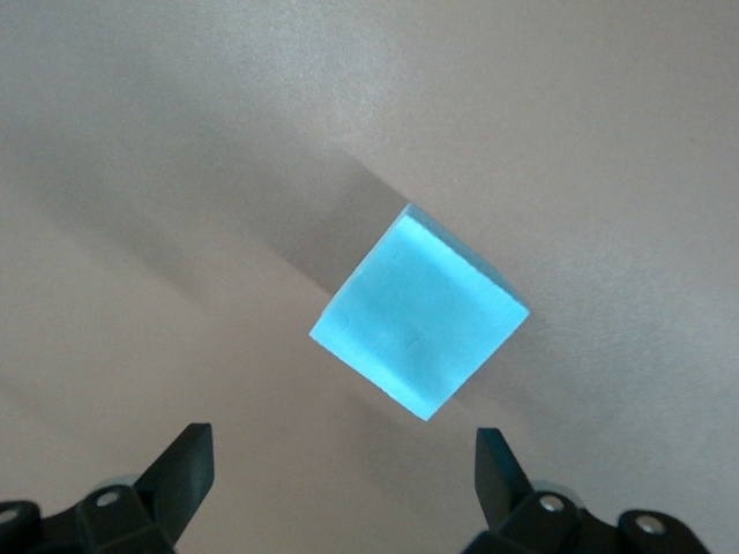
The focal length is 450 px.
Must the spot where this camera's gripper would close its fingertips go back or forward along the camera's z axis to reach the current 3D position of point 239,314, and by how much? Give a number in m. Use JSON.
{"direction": "forward", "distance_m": 0.075}

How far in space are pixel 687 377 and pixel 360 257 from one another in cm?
17.7

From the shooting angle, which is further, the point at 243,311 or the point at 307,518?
the point at 307,518

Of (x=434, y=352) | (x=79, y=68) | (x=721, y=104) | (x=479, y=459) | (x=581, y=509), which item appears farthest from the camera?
(x=79, y=68)

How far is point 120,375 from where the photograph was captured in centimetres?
25.5

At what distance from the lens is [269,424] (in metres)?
0.254

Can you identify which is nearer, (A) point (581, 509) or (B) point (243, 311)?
(A) point (581, 509)

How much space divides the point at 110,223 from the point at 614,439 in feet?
0.954

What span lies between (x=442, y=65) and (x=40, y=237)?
0.742ft

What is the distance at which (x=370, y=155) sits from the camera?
8.39 inches

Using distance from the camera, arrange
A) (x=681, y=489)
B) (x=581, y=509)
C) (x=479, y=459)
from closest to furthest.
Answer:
(x=581, y=509), (x=479, y=459), (x=681, y=489)

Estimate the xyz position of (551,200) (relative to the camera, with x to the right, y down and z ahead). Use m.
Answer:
(0.084, -0.039, 0.211)

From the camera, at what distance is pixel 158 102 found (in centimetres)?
21.6

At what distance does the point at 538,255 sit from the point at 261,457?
7.51 inches

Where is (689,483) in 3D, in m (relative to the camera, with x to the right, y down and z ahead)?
(0.171, 0.109, 0.240)

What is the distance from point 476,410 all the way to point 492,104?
15.5cm

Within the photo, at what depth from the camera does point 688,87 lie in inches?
7.63

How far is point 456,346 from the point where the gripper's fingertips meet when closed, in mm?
57

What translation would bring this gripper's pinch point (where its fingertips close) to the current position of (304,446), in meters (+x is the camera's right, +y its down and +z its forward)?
(-0.029, 0.032, 0.091)

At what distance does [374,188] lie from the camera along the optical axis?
0.711ft

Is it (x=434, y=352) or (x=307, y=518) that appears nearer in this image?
(x=434, y=352)

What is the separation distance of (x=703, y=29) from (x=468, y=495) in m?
0.253

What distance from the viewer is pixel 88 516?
9.9 centimetres

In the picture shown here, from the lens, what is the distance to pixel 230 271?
0.767ft

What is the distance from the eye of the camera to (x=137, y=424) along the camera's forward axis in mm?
262

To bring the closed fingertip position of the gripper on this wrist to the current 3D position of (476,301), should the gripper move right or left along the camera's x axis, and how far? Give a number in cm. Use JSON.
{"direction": "right", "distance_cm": 4.8}

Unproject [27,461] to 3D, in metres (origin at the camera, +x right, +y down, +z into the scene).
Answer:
(-0.215, 0.112, 0.277)
